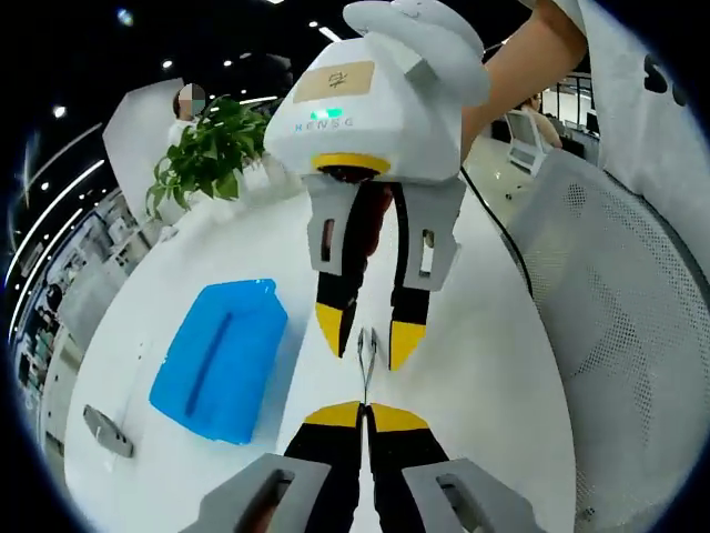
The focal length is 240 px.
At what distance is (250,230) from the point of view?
462 mm

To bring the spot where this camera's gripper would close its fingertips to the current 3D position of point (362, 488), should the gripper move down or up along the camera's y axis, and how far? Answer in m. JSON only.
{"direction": "down", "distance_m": 0.091}

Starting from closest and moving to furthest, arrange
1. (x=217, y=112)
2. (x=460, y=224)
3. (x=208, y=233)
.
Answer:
(x=460, y=224) → (x=217, y=112) → (x=208, y=233)

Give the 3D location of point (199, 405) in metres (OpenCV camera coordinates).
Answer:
(-0.189, 0.133, 0.188)

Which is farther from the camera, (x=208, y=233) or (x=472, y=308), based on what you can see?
(x=208, y=233)

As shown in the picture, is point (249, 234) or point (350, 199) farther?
point (249, 234)

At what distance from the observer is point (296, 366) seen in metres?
0.21

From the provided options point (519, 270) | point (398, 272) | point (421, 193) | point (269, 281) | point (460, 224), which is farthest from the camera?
point (460, 224)

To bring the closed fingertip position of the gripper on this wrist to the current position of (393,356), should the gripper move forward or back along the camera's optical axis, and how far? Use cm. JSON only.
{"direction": "forward", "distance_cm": 4.1}

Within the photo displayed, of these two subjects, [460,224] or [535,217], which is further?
[460,224]

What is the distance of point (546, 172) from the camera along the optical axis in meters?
0.21

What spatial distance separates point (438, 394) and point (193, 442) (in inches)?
10.23

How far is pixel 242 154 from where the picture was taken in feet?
1.55

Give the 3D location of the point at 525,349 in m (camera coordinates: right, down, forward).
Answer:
(0.147, 0.058, 0.177)

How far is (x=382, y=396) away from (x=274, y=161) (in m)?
0.56

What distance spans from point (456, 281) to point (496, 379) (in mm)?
120

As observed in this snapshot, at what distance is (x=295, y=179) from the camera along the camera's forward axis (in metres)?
0.55

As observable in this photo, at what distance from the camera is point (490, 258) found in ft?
0.87

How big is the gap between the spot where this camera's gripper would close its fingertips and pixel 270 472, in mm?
77

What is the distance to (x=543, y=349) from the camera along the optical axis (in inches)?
6.71

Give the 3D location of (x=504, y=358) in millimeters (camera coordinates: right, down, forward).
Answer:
(123, 64, 178)

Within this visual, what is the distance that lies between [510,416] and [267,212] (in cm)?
58.5

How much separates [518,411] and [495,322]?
0.301ft

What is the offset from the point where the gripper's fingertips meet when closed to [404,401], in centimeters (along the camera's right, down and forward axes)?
(2.7, 3.5, 5.8)

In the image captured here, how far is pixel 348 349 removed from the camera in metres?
0.22

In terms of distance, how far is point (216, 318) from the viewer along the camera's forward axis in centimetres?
26.4

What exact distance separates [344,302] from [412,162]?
0.334 ft
